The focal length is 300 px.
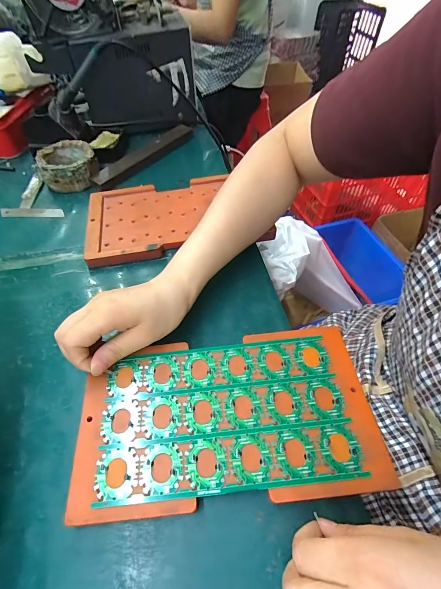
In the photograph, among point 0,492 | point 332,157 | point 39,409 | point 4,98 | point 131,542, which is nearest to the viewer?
point 131,542

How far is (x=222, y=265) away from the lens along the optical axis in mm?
325

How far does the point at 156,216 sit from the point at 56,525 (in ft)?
1.147

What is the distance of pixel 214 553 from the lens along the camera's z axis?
192 mm

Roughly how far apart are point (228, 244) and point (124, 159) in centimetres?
29.4

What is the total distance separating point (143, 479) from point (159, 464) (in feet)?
0.050

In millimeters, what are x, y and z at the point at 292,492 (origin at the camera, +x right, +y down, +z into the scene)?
(52, 143, 202)

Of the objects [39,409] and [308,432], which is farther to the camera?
[39,409]

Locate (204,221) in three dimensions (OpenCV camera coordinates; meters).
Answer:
(-0.017, -0.074, 0.321)

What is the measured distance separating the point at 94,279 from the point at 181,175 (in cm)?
31.5

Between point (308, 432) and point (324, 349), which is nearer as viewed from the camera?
point (308, 432)

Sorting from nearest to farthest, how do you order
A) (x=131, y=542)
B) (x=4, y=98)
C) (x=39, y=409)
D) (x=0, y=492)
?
(x=131, y=542) < (x=0, y=492) < (x=39, y=409) < (x=4, y=98)

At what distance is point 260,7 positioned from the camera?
3.646ft

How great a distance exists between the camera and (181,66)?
0.526m

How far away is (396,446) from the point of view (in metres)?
0.265

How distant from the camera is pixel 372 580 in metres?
0.137

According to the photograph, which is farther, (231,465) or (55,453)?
(55,453)

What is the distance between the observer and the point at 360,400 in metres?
0.244

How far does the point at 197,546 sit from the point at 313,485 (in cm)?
9.3

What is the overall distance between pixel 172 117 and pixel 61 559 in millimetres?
652

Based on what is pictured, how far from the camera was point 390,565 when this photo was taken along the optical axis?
5.47 inches

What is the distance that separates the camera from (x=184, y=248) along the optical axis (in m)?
0.314

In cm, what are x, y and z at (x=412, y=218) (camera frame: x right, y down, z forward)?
(64.5, -24.8, 104.5)
